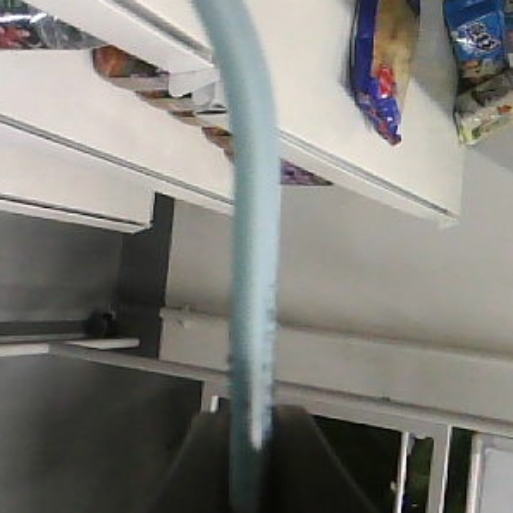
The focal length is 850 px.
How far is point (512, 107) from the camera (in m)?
1.24
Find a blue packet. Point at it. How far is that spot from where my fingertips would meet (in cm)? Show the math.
Where the fingertips would meet: pixel (248, 466), depth ≈ 12.0 cm
Blue packet: pixel (475, 16), depth ≈ 110.9 cm
Ahead = object depth - fingertip depth = 110.9 - 12.0 = 98.9 cm
Right of the fingertips ≈ 29.8 cm
Down from the fingertips ≈ -34.1 cm
Total distance = √(ahead² + right² + down²) = √(98.9² + 29.8² + (-34.1)²) = 108.8 cm
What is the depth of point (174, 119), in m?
1.09
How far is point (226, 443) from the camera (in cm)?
10.2
